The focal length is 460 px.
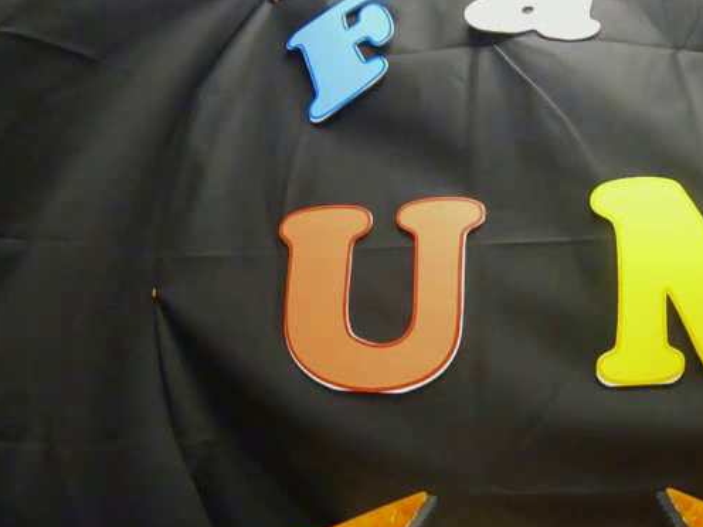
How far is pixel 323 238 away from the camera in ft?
2.280

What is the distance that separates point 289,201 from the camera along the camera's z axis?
0.748 metres

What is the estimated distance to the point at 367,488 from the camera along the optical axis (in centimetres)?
62.7

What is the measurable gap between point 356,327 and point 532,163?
357mm

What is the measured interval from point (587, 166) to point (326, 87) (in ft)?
1.567

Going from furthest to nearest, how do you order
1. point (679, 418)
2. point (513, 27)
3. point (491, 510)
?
point (513, 27)
point (491, 510)
point (679, 418)

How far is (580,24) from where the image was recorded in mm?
588

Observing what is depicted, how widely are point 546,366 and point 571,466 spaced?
0.527 feet

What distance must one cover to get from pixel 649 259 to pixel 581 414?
241 mm

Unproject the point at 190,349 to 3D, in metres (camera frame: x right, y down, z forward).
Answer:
(-0.300, 0.154, 0.767)

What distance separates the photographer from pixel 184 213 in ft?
2.685

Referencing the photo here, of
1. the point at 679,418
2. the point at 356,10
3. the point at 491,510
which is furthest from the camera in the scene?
the point at 356,10

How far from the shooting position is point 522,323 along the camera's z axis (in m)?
0.534

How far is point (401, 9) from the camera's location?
0.746m

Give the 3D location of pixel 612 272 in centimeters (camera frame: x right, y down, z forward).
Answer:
(31.8, 0.9, 48.8)

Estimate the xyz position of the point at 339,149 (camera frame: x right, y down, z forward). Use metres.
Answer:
(-0.031, -0.207, 0.730)

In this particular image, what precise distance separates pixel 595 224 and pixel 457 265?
0.194 meters

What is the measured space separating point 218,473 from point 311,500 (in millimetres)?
189

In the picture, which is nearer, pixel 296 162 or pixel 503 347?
pixel 503 347

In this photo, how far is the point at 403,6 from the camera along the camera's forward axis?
74.7 cm

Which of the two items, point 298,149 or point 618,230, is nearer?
point 618,230

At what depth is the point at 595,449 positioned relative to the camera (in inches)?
18.11
